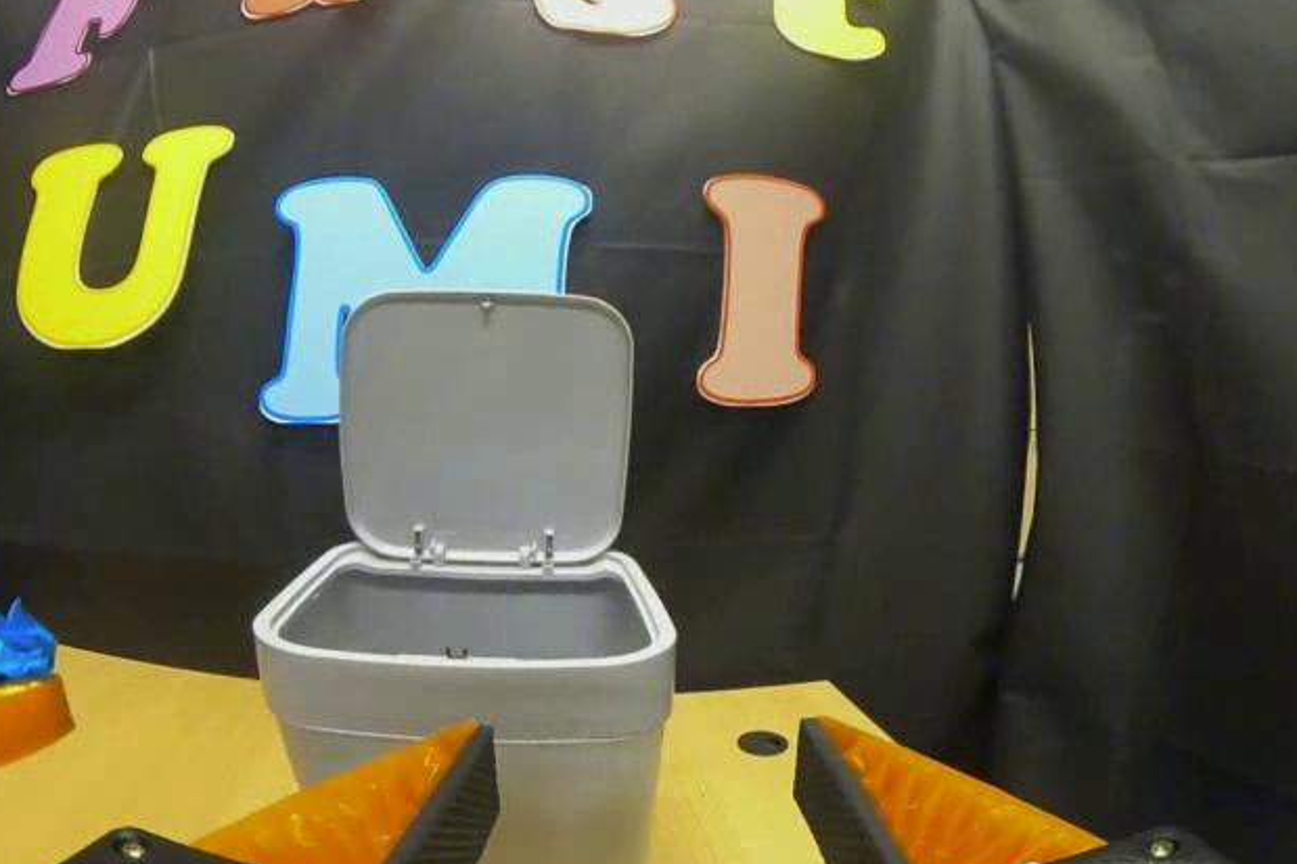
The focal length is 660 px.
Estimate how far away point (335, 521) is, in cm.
66.1
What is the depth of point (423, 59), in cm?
62.7
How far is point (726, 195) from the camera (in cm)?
70.8
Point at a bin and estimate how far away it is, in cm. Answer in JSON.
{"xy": [547, 814], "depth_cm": 27.6}
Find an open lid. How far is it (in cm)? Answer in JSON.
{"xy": [482, 421], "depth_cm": 42.6}
